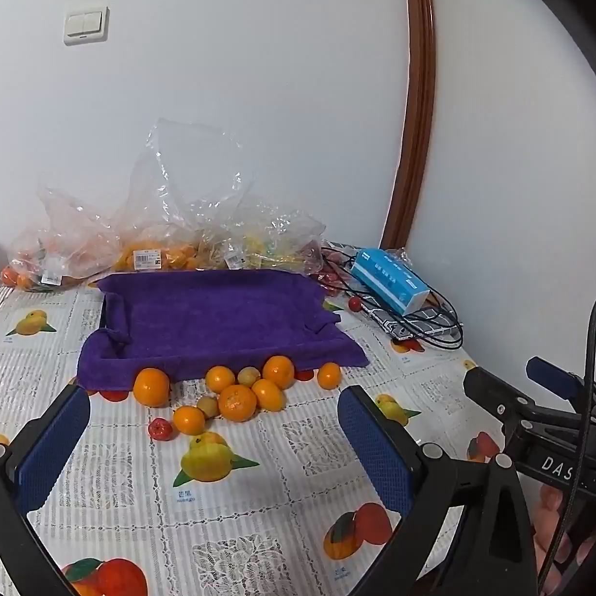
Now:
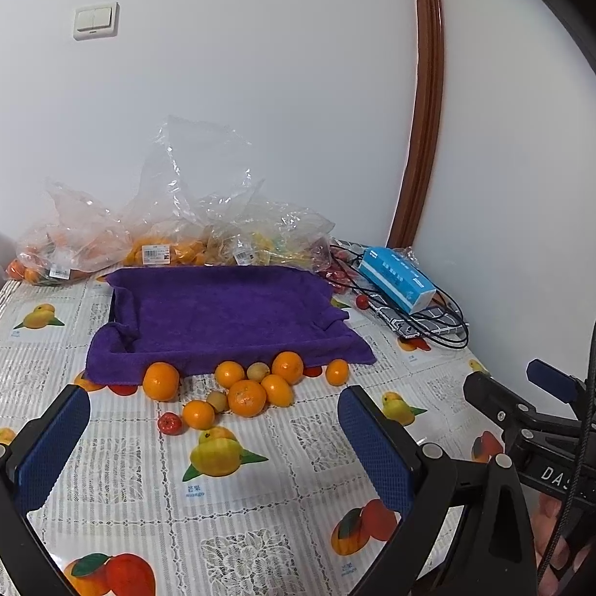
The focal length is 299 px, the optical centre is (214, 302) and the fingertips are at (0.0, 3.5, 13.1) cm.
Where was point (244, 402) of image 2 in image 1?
[234, 407]
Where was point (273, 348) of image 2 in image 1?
[265, 352]
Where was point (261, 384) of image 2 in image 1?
[251, 388]
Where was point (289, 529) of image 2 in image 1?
[281, 534]
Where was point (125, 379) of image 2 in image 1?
[116, 385]
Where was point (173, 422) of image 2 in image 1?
[163, 428]
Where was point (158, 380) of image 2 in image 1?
[149, 385]
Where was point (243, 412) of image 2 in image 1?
[234, 417]
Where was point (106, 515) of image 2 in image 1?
[97, 521]
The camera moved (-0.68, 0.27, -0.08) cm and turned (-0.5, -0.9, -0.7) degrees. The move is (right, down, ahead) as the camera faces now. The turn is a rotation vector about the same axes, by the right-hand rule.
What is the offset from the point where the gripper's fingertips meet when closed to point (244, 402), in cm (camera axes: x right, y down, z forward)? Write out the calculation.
In image 1: (234, 407)
Lens distortion: small
Corrected for the turn = (234, 407) rotated by (0.5, 0.9, 0.7) degrees = (237, 404)
Shift in x = 237 - 244 = -7 px, too small to triangulate
Depth by eye ≈ 30.7 cm
Right of the camera ≈ 3.2 cm
Down from the camera ≈ 10.7 cm
From the fingertips = (right, down, depth) - fingertips = (3.2, 10.7, 30.7) - (0.0, 3.5, 13.1) = (3.2, 7.2, 17.6) cm
Between the fingers? no
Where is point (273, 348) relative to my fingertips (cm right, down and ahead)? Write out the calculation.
In image 1: (265, 352)
Lens distortion: small
Corrected for the turn = (265, 352) rotated by (0.5, 0.9, 0.7) degrees = (269, 350)
Shift in x = 269 - 273 = -4 px, too small to triangulate
Depth by eye ≈ 36.3 cm
Right of the camera = (x - centre x) * depth / focal length = (273 - 214) * 36.3 / 299 = 7.2 cm
Down from the camera = (y - centre y) * depth / focal length = (348 - 302) * 36.3 / 299 = 5.6 cm
From the fingertips = (right, down, depth) - fingertips = (7.2, 5.6, 36.3) - (0.0, 3.5, 13.1) = (7.2, 2.1, 23.2) cm
Between the fingers? no
